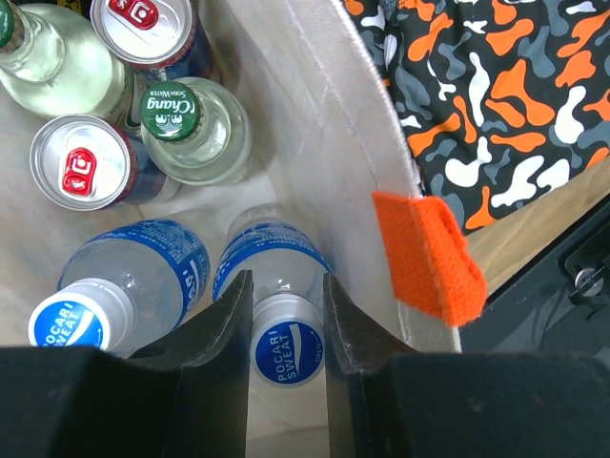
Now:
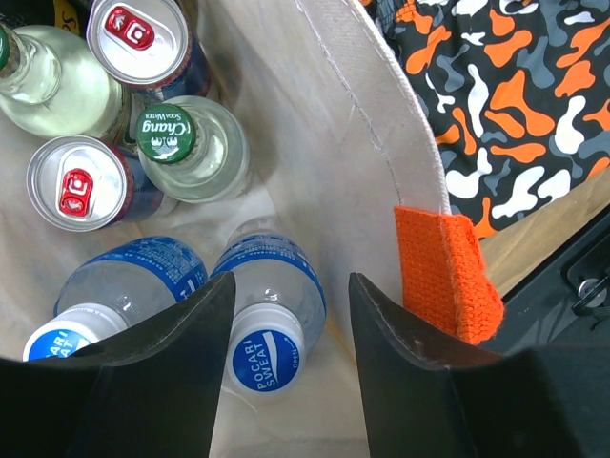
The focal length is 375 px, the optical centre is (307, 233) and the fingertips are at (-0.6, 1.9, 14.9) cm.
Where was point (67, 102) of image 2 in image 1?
[70, 81]
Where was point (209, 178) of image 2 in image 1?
[211, 160]
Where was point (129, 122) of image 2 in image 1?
[131, 105]
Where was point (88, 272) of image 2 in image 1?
[92, 249]
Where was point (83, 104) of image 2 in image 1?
[86, 83]
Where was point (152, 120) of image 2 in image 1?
[156, 97]
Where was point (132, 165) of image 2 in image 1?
[136, 146]
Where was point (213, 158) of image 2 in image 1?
[216, 140]
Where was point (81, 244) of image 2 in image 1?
[83, 224]
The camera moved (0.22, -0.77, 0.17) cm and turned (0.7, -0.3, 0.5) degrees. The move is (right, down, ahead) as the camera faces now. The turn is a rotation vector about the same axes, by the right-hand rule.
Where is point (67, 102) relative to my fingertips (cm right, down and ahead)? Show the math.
Match in image 1: (70, 81)
Lens distortion: small
Without the rotation = (70, 81) rotated by (-0.7, 0.3, -0.5) degrees = (73, 89)
Disparity in y = 89 − 102 = -13 px
Pixels from centre = 89 − 233 = -144 px
Depth = (focal length × move down − pixels from centre × move ahead) ÷ disparity = (375 × (-0.77) − (-144) × 0.17) ÷ (-13) = (-288.75 − (-24.48)) ÷ (-13) = -264.27 ÷ (-13) = 20.3 cm
Right of the camera ≈ -13.2 cm
Down from the camera ≈ -7.2 cm
From the fingertips = (right, down, depth) − fingertips = (-13.2, -7.2, 20.3) − (-0.6, 1.9, 14.9) = (-12.6, -9.1, 5.4) cm
Between the fingers? no
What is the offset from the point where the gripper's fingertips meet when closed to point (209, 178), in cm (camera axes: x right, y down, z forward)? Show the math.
Match in image 1: (211, 160)
Lens distortion: small, but the parallax is too slight for a reliable depth
Depth by eye ≈ 21.2 cm
Right of the camera = (x − centre x) × depth ÷ focal length = (209 − 307) × 21.2 ÷ 375 = -5.5 cm
Down from the camera = (y − centre y) × depth ÷ focal length = (178 − 233) × 21.2 ÷ 375 = -3.1 cm
From the fingertips = (right, down, depth) − fingertips = (-5.5, -3.1, 21.2) − (-0.6, 1.9, 14.9) = (-4.9, -5.0, 6.3) cm
Between the fingers? no
